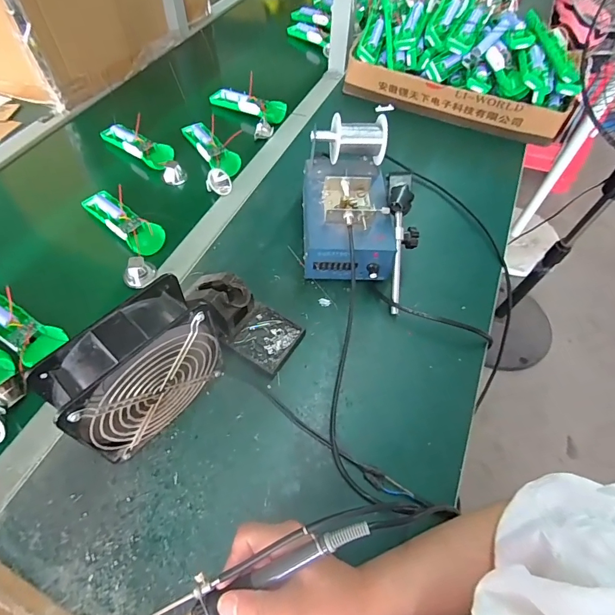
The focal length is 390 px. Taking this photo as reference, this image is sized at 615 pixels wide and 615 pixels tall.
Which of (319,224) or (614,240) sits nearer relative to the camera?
(319,224)

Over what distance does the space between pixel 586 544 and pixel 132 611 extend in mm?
338

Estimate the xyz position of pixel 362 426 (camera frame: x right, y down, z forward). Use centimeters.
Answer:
(5.9, 13.0, 43.3)

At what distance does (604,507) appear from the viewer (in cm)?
25.9

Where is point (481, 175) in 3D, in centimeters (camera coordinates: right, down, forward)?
(28.8, -22.1, 66.3)

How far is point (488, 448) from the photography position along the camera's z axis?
1102mm

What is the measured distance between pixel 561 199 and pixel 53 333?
5.287 feet

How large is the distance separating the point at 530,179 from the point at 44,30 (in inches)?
58.38

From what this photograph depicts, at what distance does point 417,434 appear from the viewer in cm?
43.5

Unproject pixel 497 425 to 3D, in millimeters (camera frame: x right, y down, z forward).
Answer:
(525, 327, 1129)

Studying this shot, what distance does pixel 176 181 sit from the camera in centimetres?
62.1

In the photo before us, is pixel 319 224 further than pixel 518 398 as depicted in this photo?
No

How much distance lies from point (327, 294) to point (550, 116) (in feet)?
1.597

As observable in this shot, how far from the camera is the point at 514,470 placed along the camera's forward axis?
1066mm

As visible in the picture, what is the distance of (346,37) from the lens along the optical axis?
752 mm

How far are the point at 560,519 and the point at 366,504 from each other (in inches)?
6.35

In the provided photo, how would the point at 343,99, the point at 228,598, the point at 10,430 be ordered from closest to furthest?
the point at 228,598
the point at 10,430
the point at 343,99

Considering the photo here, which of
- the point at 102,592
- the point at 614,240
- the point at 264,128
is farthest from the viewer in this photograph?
the point at 614,240

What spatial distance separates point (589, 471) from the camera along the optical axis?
3.467 feet

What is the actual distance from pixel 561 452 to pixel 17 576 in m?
1.202

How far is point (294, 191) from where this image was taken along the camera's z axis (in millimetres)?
673

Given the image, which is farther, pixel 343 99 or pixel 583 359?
pixel 583 359

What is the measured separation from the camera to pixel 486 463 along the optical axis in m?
1.080
